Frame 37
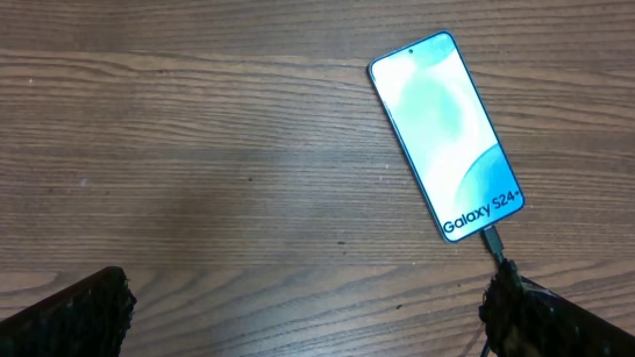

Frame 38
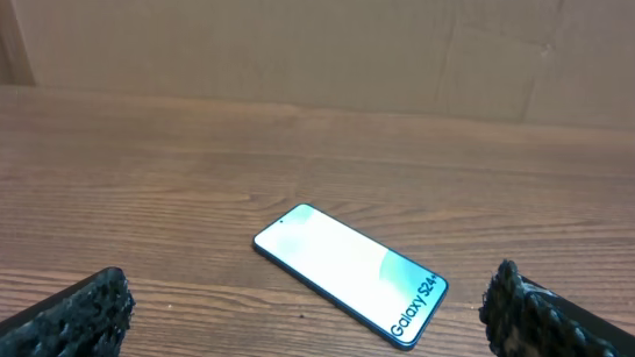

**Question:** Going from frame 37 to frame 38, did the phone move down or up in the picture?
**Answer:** Down.

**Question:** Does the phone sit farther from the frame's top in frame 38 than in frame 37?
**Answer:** Yes.

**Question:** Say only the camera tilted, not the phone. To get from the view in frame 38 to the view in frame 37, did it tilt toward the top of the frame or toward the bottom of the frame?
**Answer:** Toward the bottom of the frame.

